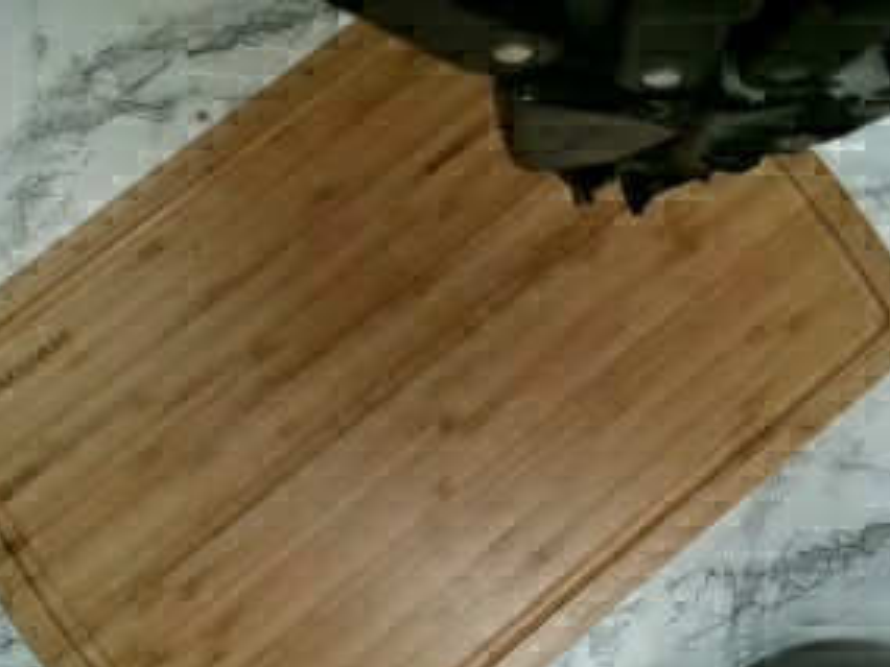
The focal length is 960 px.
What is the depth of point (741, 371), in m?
0.450
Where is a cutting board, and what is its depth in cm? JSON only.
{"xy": [390, 424], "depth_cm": 44.4}
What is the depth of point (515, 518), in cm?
43.8
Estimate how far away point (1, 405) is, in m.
0.454
